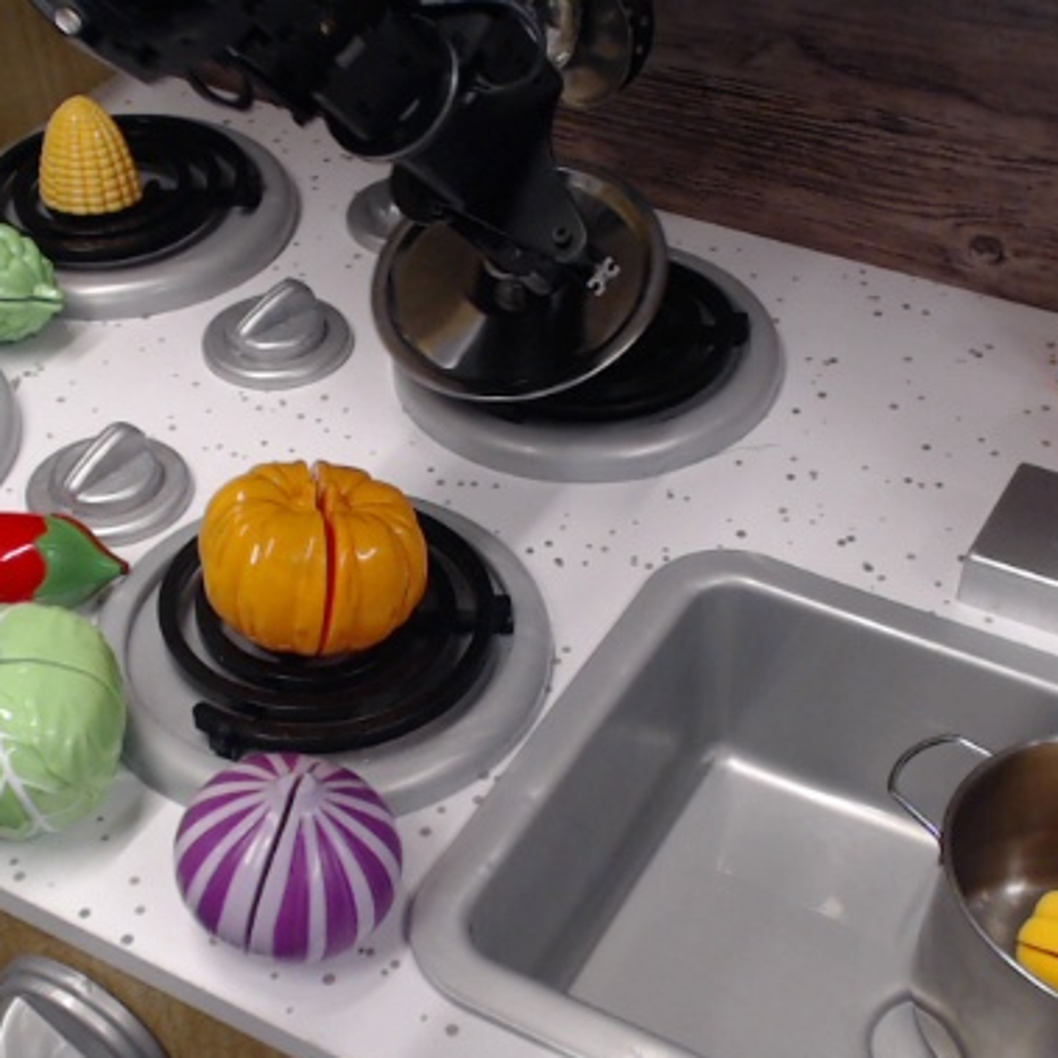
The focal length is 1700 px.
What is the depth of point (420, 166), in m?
0.463
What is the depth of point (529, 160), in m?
0.483
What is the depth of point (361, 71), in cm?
42.5
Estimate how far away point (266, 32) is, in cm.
39.1
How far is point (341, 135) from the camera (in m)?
0.455
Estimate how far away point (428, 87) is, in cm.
44.5
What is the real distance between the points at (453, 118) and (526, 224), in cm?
3.8
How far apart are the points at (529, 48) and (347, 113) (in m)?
0.060
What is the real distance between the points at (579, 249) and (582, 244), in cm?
0.2
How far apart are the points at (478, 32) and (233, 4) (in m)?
0.102
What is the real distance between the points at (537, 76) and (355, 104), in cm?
6.4
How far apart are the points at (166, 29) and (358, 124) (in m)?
0.097
